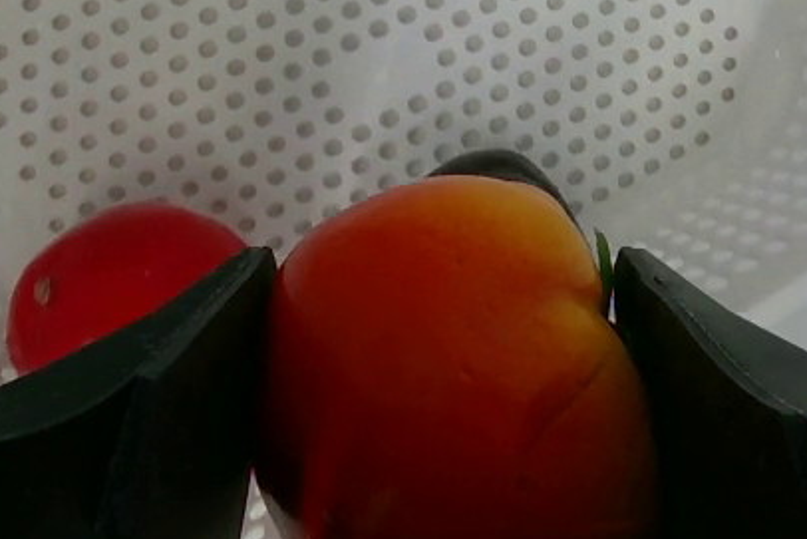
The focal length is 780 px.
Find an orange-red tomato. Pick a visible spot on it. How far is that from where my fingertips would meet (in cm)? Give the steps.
Where the fingertips would meet: at (446, 270), depth ≈ 14.9 cm
Orange-red tomato: at (456, 468), depth ≈ 9.5 cm
Forward = object depth - fingertip depth = 9.5 - 14.9 = -5.4 cm
Right of the fingertips ≈ 0.1 cm
Down from the fingertips ≈ 1.8 cm
Straight-line distance = √(forward² + right² + down²) = √((-5.4)² + 0.1² + 1.8²) = 5.7 cm
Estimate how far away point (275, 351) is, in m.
0.119
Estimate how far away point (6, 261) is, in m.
0.273
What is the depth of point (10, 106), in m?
0.275
